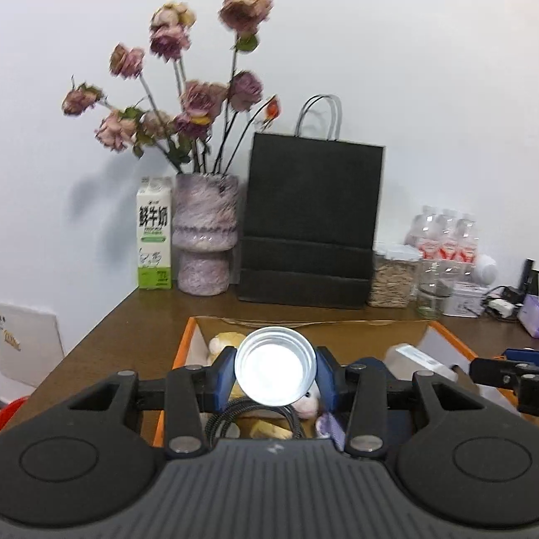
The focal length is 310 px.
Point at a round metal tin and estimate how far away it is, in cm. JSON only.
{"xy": [275, 365], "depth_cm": 14.8}
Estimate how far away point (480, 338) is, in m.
0.512
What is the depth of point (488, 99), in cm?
57.6
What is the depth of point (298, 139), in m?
0.543
